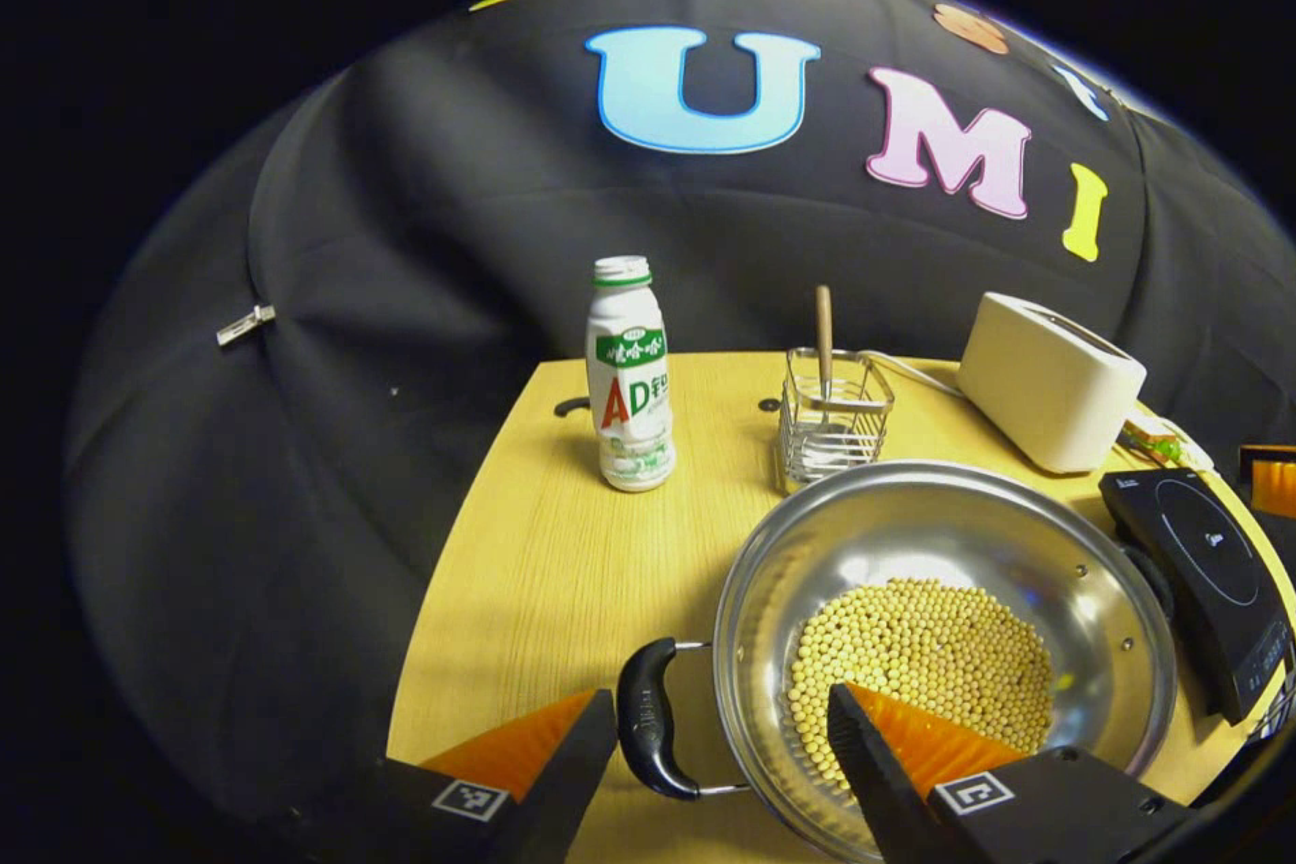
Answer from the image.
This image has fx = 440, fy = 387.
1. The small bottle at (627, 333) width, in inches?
Approx. 2.2 in.
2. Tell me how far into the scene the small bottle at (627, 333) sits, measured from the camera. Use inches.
Approx. 10.3 in.
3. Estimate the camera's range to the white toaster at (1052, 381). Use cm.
Approx. 34.2 cm.
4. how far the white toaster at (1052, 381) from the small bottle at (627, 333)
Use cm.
Approx. 42.2 cm.
